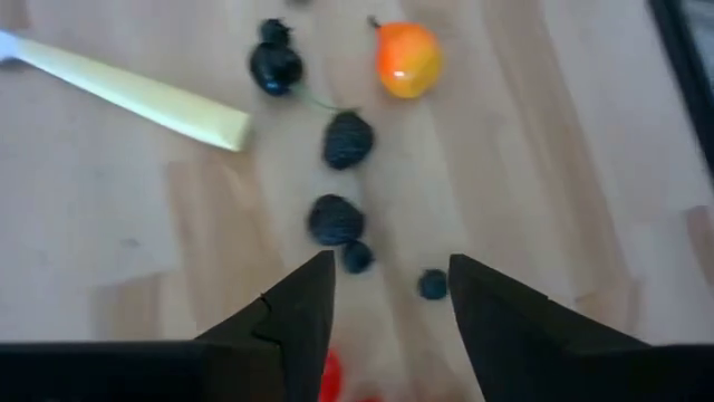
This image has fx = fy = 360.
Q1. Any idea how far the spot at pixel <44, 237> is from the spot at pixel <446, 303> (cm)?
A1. 18.6 cm.

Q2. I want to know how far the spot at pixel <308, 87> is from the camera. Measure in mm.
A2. 179 mm.

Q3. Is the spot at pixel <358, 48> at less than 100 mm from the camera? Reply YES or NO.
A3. NO.

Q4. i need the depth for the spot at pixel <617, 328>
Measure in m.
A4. 0.180 m.

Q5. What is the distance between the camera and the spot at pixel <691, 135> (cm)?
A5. 19.7 cm.

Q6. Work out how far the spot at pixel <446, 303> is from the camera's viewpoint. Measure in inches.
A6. 6.8 in.

